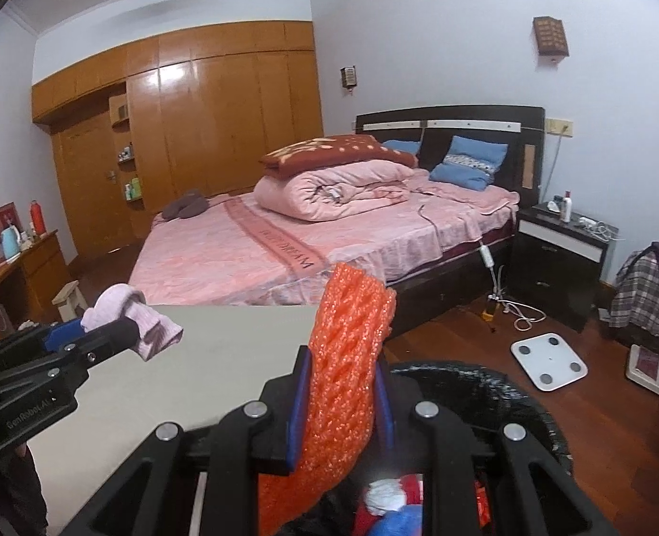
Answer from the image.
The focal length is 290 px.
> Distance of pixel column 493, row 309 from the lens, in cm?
The depth is 123.4 cm.
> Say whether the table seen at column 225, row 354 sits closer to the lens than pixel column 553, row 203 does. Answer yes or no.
Yes
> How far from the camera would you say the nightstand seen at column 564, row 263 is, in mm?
About 1005 mm from the camera.
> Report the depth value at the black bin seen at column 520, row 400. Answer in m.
Its depth is about 0.279 m.
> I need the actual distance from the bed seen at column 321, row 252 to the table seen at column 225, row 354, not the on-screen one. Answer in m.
That's roughly 0.584 m.
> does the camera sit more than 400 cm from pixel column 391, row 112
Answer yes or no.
No
